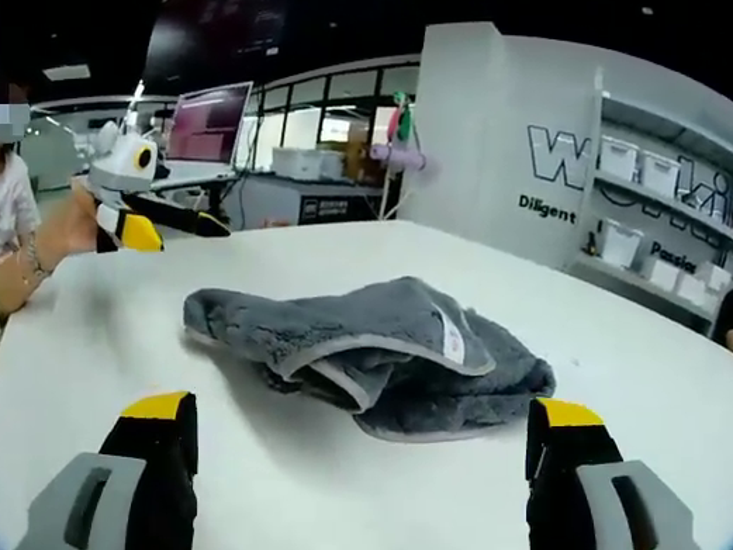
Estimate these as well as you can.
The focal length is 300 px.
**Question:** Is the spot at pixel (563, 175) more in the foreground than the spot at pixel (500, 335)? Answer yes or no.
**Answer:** No.

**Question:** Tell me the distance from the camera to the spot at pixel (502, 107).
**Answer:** About 7.1 ft.

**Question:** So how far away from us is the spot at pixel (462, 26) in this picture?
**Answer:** About 6.6 ft.

